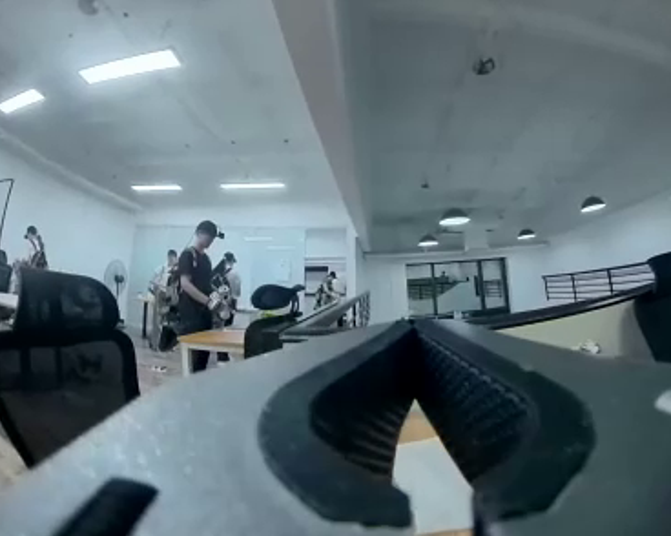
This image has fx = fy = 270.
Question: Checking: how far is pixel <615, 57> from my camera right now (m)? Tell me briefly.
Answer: Looking through the camera, pixel <615, 57> is about 1.542 m away.

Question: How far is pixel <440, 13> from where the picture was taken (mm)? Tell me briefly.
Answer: Relative to the camera, pixel <440, 13> sits at a depth of 1732 mm.

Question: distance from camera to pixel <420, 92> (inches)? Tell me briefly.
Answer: Pixel <420, 92> sits 114.5 in from the camera.

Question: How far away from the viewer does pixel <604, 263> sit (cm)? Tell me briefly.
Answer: The estimated depth of pixel <604, 263> from the camera is 465.2 cm.

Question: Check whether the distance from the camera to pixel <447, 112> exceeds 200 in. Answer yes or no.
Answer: No

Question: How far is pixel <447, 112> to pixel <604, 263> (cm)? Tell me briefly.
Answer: Between pixel <447, 112> and pixel <604, 263>, the distance is 543.1 cm.

